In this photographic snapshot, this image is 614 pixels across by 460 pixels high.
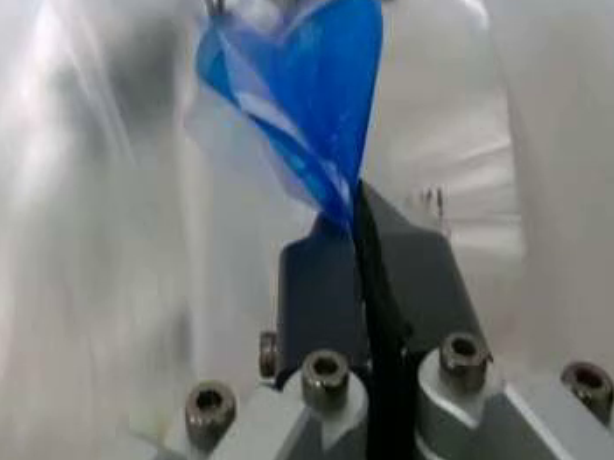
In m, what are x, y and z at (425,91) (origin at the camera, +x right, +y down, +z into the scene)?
(0.073, -0.064, 0.349)

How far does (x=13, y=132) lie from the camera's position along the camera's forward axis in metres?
0.474

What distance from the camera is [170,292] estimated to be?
0.446 m

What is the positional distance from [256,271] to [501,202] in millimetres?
186

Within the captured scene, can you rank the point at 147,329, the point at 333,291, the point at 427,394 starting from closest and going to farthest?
the point at 427,394
the point at 333,291
the point at 147,329

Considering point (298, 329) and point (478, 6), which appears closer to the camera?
point (298, 329)

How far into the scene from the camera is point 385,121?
0.374 m

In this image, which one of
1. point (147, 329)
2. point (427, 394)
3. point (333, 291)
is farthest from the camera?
point (147, 329)

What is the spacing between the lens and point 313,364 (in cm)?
8.9

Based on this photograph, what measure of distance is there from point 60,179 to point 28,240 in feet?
0.434

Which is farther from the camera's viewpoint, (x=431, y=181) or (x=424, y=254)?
(x=431, y=181)

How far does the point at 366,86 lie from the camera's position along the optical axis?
0.412 feet

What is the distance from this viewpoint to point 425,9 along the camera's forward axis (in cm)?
32.7

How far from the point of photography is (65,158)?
1.299ft

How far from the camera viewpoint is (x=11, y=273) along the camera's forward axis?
52.1cm

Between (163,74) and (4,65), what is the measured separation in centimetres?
15.4

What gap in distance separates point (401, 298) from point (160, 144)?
338 millimetres

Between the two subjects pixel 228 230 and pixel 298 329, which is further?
pixel 228 230

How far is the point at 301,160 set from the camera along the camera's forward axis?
127 millimetres

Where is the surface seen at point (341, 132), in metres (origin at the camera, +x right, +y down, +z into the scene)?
(0.008, -0.016, 0.124)

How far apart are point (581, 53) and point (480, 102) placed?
104mm

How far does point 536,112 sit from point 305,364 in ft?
1.200

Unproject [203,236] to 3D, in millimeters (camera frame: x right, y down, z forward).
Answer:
(-79, 4, 434)
